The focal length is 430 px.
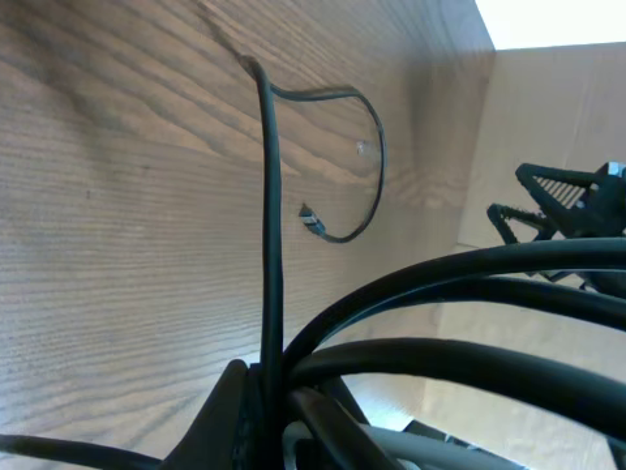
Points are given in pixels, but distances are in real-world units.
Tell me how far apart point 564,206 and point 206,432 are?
414mm

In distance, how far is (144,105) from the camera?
23.3 centimetres

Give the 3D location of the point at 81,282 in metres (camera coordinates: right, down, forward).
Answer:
(-0.126, 0.026, 0.222)

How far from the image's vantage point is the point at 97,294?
23.1 cm

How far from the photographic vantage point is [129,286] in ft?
0.818

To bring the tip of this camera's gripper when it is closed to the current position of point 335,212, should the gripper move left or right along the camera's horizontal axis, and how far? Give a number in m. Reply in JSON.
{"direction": "right", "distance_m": 0.031}

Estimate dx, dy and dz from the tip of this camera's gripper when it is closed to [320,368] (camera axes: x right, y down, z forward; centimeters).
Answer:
(0.9, -0.8, -1.1)

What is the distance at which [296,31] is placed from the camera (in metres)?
0.336

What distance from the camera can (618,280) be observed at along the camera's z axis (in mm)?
407

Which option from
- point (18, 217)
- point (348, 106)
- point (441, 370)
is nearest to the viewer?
point (441, 370)

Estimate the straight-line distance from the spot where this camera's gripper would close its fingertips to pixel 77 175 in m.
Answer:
0.173

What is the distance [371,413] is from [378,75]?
1.658 ft

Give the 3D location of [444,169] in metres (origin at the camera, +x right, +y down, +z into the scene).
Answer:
(0.226, -0.115, 0.755)

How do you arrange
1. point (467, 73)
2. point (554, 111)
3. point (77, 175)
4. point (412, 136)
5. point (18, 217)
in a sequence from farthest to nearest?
point (554, 111) > point (467, 73) > point (412, 136) > point (77, 175) > point (18, 217)

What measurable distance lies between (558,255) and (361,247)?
44.9 cm

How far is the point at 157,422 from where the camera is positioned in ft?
0.950

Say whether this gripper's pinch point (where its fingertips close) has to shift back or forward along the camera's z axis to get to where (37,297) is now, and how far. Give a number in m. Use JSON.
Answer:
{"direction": "forward", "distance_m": 0.108}

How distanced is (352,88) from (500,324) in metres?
0.658

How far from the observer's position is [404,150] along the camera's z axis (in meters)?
0.584

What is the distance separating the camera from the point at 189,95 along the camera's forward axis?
0.259 meters

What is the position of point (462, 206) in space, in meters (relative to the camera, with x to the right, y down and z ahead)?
(0.314, -0.060, 0.922)

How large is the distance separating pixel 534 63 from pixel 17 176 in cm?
94.6

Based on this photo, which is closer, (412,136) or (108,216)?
(108,216)

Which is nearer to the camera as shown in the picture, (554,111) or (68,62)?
(68,62)

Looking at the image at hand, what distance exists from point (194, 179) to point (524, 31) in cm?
80.3

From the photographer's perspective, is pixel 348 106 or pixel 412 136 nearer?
pixel 348 106

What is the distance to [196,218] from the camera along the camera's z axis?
0.285 meters
